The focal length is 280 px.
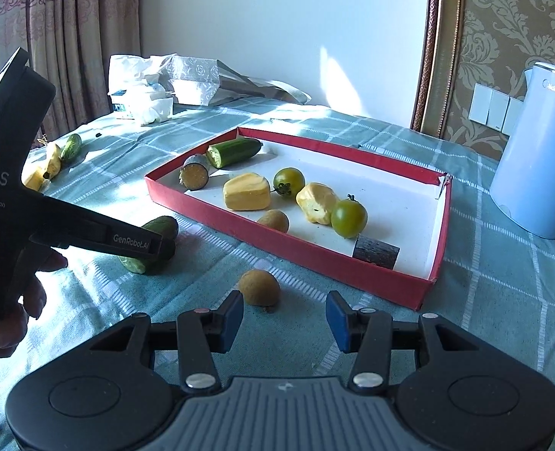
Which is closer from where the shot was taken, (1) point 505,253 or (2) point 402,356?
(2) point 402,356

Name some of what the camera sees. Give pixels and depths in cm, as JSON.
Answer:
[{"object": "brown longan", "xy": [259, 286], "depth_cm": 20.0}]

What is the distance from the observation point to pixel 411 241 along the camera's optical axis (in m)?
0.26

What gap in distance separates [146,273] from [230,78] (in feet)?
1.86

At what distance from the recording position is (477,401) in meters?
0.04

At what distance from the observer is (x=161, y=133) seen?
20.49 inches

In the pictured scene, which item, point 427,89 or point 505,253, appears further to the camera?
point 427,89

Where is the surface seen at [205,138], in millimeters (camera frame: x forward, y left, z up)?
(480, 129, 154)

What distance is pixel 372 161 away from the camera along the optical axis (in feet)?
1.14

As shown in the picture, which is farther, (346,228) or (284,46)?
(284,46)

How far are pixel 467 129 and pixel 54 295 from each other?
0.78 meters

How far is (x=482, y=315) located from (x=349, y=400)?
0.22 metres

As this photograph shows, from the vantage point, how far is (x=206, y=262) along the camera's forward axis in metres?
0.25

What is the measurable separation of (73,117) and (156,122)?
0.74 m

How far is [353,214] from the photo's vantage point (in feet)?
0.83

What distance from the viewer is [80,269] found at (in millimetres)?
233

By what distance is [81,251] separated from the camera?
252mm

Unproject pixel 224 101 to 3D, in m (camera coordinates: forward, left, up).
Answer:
(0.650, 0.131, 0.306)
